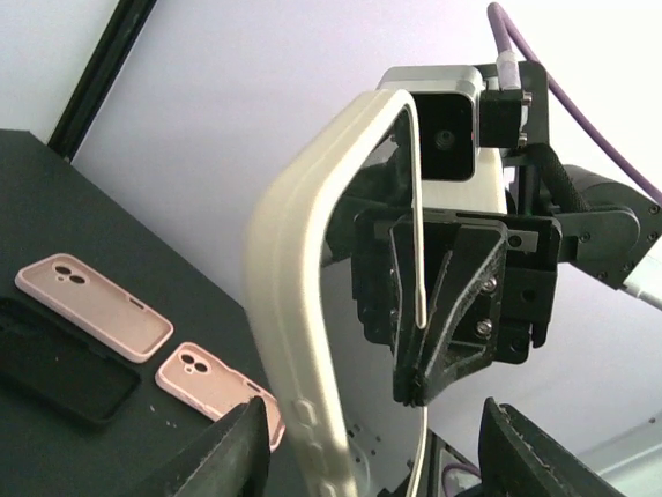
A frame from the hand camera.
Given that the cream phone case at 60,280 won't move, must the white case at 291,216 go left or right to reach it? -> left
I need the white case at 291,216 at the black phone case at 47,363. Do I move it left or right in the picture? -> left
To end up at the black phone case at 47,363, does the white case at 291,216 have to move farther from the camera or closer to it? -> farther
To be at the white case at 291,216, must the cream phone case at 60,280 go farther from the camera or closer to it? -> closer
